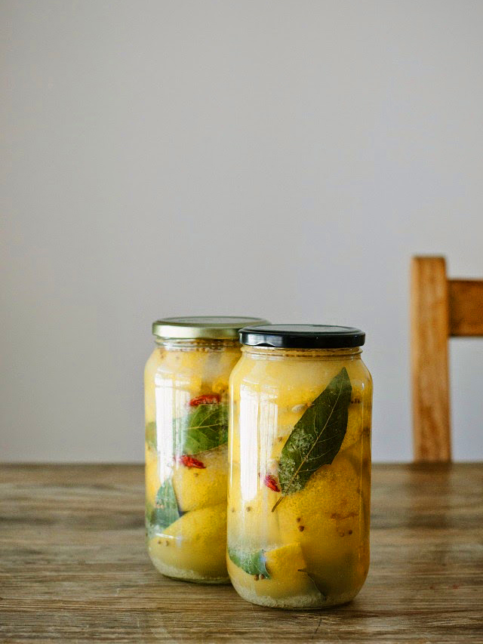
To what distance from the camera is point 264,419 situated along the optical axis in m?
0.50

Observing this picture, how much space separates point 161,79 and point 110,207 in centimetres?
36

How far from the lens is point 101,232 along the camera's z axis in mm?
1918

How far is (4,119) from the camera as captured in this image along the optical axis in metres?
1.90

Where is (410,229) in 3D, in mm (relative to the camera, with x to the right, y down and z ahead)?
(460, -252, 1937)

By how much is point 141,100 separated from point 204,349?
148 centimetres

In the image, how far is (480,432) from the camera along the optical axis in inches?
77.8

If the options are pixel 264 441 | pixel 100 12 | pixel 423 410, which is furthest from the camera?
pixel 100 12

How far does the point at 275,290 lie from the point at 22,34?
3.12ft

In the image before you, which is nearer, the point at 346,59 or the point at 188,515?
the point at 188,515

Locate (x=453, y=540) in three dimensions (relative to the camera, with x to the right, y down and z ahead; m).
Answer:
(0.20, 0.21, 0.67)

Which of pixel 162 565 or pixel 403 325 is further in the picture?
pixel 403 325

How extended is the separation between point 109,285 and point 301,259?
20.6 inches

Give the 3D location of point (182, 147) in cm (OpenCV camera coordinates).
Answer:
(-16, -47, 190)

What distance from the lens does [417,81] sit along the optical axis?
1902 mm

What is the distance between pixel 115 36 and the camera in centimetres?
188

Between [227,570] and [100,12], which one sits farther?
[100,12]

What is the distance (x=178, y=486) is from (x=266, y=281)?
1.40m

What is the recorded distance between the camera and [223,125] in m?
1.90

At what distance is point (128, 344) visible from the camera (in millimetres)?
1941

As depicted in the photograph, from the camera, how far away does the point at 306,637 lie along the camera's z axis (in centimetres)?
47

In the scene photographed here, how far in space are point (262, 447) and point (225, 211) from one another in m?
1.47

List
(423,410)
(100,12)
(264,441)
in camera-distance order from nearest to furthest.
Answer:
(264,441), (423,410), (100,12)
